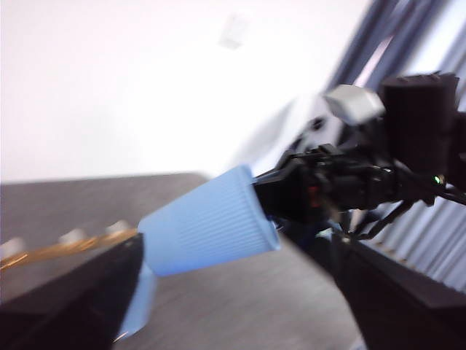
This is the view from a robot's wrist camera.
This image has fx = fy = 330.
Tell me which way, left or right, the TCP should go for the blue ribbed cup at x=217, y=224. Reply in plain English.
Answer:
To reach the blue ribbed cup at x=217, y=224, the hand has to go left.
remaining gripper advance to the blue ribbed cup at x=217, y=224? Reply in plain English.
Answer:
The remaining forward travel before the fingers are even with the blue ribbed cup at x=217, y=224 is 4.7 inches.
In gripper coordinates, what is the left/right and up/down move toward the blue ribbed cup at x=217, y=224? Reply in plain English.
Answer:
To line the gripper up with the blue ribbed cup at x=217, y=224 in its own frame, it should move 0.7 inches left and 2.3 inches down.
